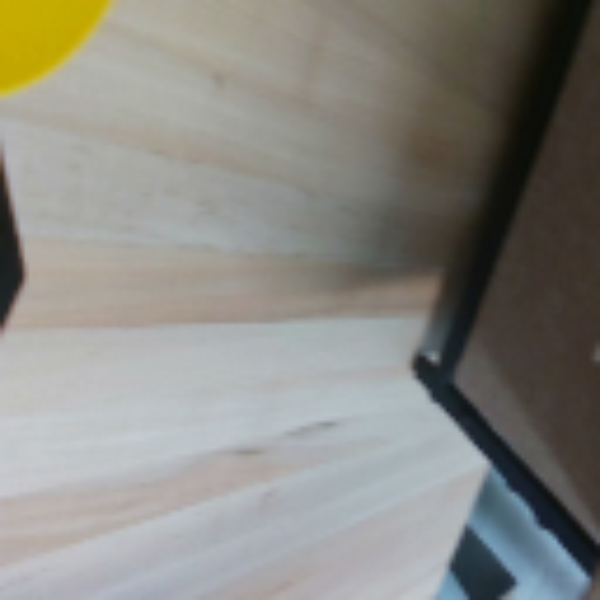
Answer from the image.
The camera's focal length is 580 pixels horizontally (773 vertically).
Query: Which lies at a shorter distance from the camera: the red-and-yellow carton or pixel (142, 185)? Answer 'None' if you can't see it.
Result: None
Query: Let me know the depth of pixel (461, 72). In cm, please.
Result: around 42.7 cm
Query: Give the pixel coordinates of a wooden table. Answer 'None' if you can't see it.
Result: (236, 353)
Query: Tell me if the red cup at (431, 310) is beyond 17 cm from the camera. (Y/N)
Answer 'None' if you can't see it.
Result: None
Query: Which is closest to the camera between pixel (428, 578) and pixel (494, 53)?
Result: pixel (494, 53)
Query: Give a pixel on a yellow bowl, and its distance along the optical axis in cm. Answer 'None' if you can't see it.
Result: (35, 35), 19.9 cm
